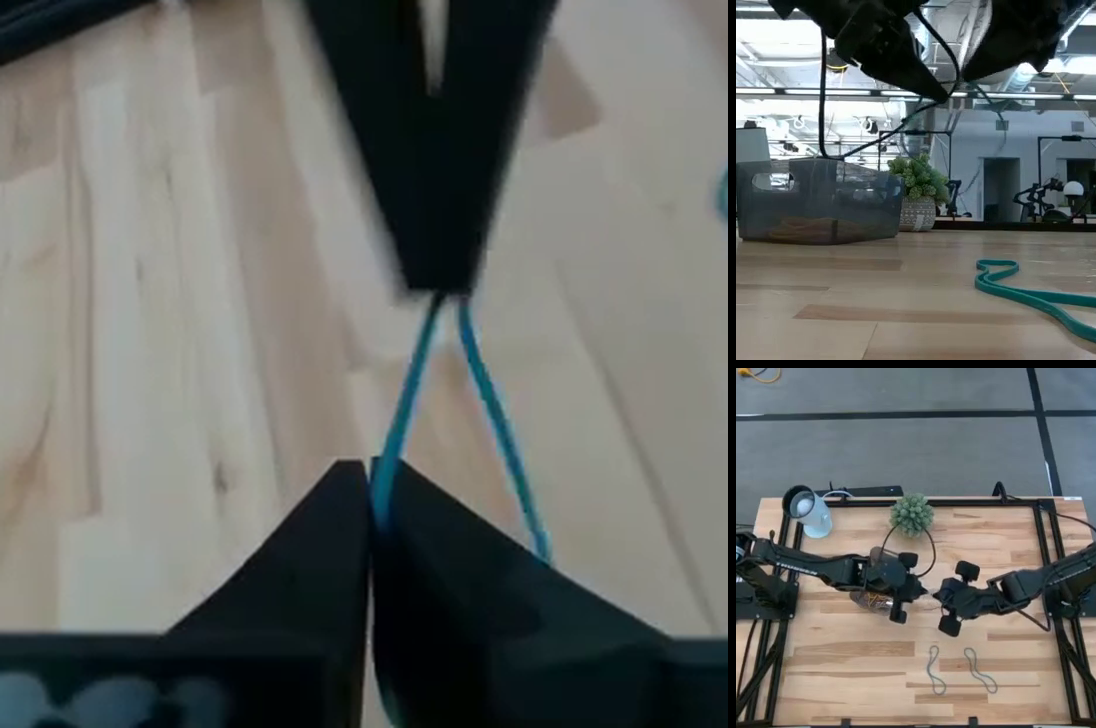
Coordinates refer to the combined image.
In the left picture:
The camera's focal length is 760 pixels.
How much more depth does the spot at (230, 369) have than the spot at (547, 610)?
0.253 meters
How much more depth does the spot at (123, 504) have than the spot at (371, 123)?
0.209 meters
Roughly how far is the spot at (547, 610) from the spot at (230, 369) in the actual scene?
0.264 meters
